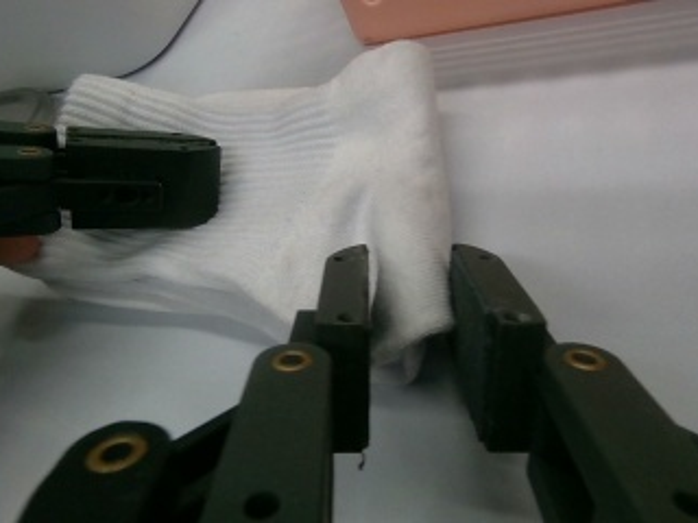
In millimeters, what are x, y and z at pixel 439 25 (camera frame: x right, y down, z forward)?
(33, -87, 172)

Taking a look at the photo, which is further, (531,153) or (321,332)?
(531,153)

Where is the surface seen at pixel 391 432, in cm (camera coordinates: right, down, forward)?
(0.9, 3.7, 10.1)

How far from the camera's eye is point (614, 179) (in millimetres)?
116

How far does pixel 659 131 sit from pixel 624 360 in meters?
0.07

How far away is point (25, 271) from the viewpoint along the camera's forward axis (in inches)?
5.76

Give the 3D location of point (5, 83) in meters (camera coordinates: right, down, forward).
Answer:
(-0.190, -0.098, 0.270)

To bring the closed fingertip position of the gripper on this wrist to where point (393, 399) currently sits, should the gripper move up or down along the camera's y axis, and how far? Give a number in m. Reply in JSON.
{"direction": "down", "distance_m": 0.022}

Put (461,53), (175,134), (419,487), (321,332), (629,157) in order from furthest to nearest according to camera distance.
(461,53) → (175,134) → (629,157) → (419,487) → (321,332)

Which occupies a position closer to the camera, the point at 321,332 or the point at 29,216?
the point at 321,332

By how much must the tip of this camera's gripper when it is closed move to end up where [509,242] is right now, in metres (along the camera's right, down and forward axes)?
(0.026, -0.011, 0.005)

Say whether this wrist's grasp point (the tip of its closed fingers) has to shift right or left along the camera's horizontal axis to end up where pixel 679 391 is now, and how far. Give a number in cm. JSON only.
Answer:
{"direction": "right", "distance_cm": 4.8}

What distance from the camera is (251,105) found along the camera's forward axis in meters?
0.15

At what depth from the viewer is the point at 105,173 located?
0.12 m

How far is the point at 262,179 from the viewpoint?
13.9 centimetres

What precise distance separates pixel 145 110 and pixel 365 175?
3.43 inches

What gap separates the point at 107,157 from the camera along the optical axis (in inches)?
4.51

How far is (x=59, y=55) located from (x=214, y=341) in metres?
0.20

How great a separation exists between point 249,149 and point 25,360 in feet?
0.33

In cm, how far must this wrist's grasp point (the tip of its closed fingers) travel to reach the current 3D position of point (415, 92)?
4.8

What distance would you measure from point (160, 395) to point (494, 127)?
0.399 feet

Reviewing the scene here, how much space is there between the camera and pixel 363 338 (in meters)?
0.07

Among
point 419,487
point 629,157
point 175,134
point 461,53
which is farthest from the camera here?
point 461,53

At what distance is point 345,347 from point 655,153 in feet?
0.32

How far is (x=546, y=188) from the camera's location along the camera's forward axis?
0.398 feet

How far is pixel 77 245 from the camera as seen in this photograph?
0.474 ft
